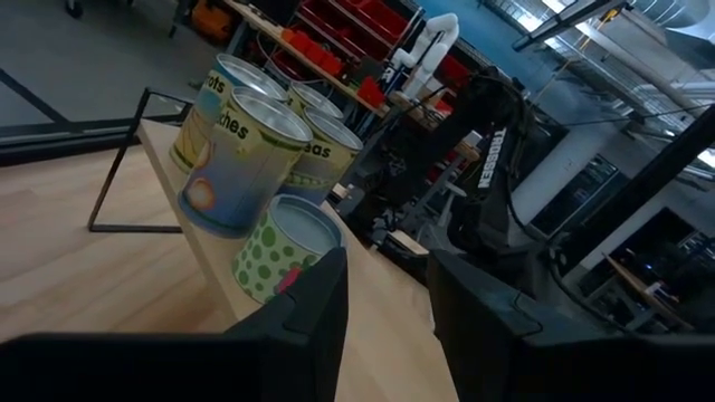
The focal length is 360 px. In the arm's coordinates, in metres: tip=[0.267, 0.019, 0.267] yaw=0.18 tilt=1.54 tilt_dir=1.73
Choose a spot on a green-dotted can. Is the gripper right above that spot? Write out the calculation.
Green-dotted can: pixel (296, 233)
Spot straight below the gripper: below the image
Offset right in the image ≈ -0.012 m
Offset up in the image ≈ 0.127 m
Image right, in the arm's axes = (cos(yaw), sin(yaw)) = (cos(0.18), sin(0.18)) = (0.984, 0.179)
Image up, in the arm's axes = (-sin(yaw), cos(yaw)) = (-0.179, 0.984)
Move = offset right * image right + offset up * image up = -0.012 * (0.984, 0.179) + 0.127 * (-0.179, 0.984) = (-0.035, 0.123) m
Goal = tip + move = (0.267, 0.019) + (-0.035, 0.123) = (0.232, 0.142) m
Length of the move = sqrt((-0.035)^2 + 0.123^2) = 0.128 m
Lined up (within 0.02 m)? 0.128 >= 0.02, so no
